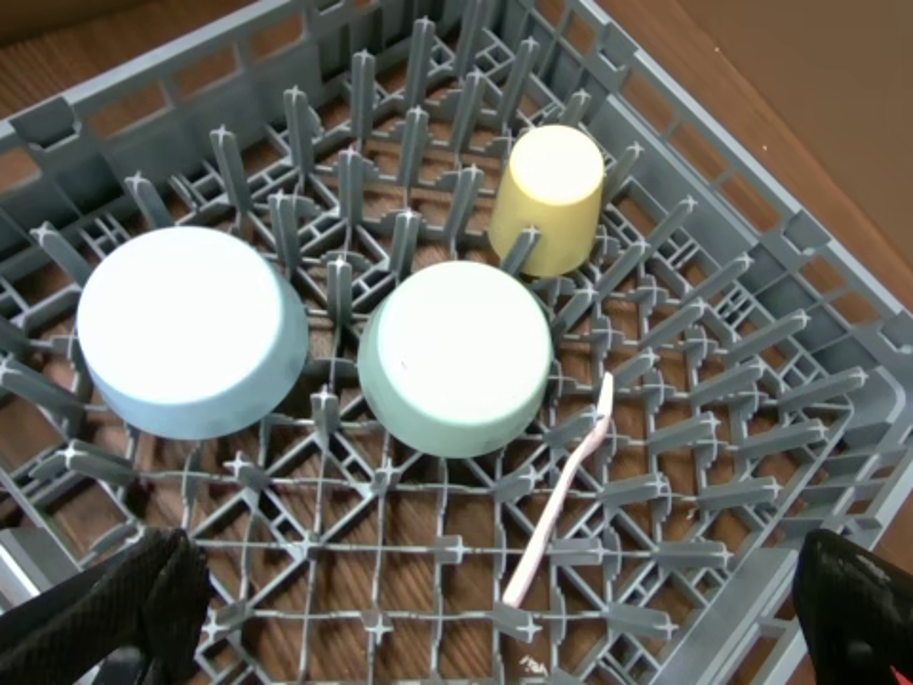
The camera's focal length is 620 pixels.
the yellow cup left-right relation to gripper ... Right
gap fingertips the grey rack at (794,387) ... 17.7 inches
